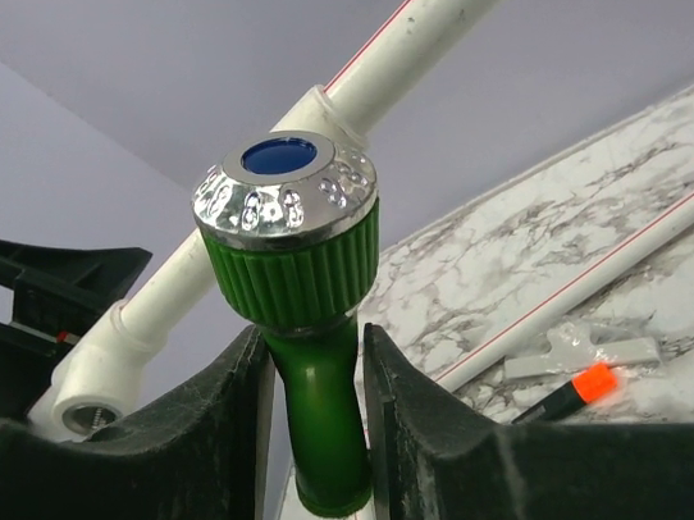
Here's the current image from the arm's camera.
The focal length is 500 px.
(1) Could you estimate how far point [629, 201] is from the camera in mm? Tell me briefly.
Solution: Seen from the camera, point [629, 201] lies at a depth of 561mm.
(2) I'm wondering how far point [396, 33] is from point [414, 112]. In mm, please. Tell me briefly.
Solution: The direct distance between point [414, 112] and point [396, 33] works out to 534mm.
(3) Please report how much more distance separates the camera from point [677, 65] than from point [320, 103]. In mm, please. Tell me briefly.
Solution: The depth gap between point [320, 103] and the farther point [677, 65] is 399mm.
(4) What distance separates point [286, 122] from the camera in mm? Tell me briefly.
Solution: In camera coordinates, point [286, 122] has a depth of 206mm.
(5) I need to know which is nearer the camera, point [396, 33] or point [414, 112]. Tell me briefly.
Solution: Out of point [396, 33] and point [414, 112], closest to the camera is point [396, 33].
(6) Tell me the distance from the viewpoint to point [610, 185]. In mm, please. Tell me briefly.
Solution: From the lens, point [610, 185] is about 596mm away.
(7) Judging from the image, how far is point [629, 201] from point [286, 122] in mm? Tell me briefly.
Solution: The segment joining point [629, 201] and point [286, 122] has a length of 491mm.
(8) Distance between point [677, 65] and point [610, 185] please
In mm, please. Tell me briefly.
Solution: The distance separating point [677, 65] and point [610, 185] is roughly 159mm.
